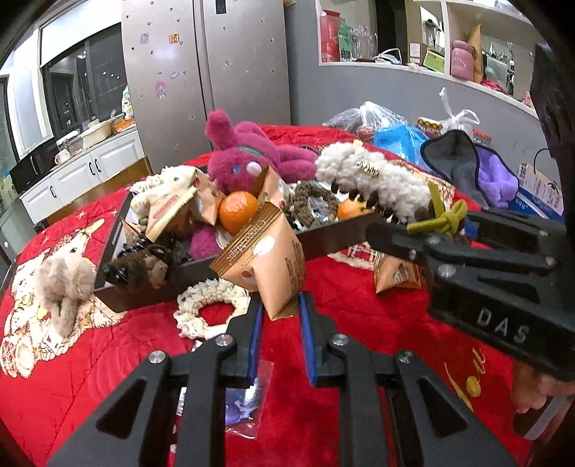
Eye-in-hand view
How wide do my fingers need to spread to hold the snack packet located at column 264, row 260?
about 4.4 cm

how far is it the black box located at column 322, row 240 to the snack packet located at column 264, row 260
about 10.9 cm

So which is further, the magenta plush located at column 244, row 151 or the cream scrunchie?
the magenta plush

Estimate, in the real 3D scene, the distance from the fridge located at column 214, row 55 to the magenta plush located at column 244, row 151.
about 108.0 cm

